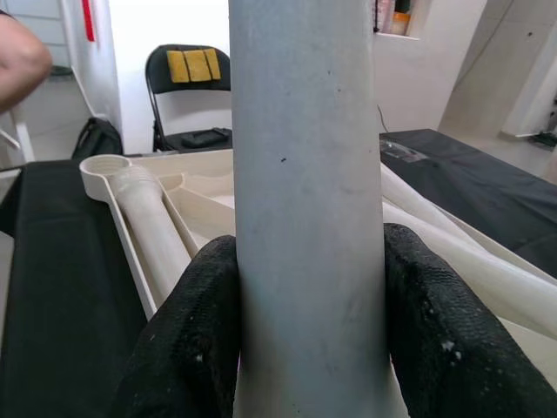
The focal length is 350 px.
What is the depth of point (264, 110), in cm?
7.6
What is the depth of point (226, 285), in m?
0.07
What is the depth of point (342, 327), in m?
0.07
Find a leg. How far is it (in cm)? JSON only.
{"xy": [304, 209], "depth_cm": 7.2}
